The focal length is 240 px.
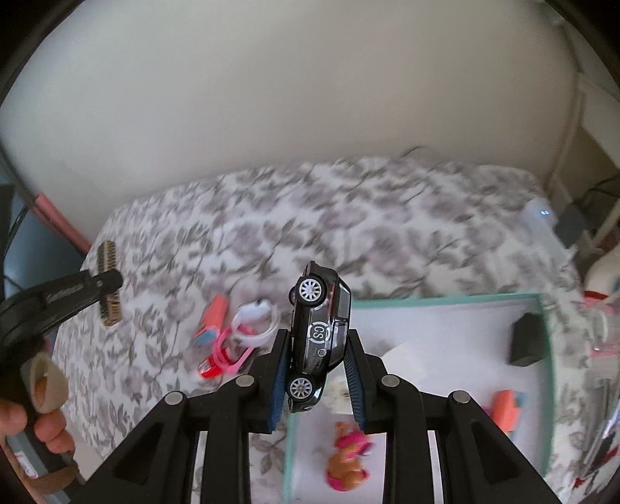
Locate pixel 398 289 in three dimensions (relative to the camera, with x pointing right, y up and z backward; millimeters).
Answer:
(101, -20, -274)

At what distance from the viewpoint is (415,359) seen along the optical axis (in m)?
0.20

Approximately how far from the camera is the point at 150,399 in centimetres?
26.5

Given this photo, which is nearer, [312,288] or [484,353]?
[312,288]

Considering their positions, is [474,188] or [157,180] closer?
[474,188]

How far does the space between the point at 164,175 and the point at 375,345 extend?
27.11 inches

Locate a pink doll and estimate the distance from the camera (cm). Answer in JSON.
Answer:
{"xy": [347, 458], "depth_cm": 16.4}

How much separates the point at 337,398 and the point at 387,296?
13.5cm

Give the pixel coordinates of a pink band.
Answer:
(229,355)

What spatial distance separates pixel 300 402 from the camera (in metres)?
0.10

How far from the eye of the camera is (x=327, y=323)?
0.10 meters

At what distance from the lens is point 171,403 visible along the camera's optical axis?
0.193 ft

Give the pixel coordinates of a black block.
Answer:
(525, 341)

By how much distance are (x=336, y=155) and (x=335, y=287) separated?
425 mm

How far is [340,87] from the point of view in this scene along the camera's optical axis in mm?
327

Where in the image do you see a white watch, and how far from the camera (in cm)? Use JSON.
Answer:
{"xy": [256, 314], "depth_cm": 27.7}

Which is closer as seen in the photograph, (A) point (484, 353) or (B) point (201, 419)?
(B) point (201, 419)

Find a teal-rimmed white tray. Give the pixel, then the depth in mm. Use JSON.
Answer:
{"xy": [446, 301], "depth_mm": 224}

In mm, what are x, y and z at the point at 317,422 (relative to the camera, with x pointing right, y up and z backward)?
(4, -158, -217)

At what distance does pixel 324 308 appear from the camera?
0.348ft

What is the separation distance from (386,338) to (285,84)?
44.5cm

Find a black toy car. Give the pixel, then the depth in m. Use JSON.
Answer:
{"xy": [320, 333], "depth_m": 0.104}

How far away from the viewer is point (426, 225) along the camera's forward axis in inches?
12.13
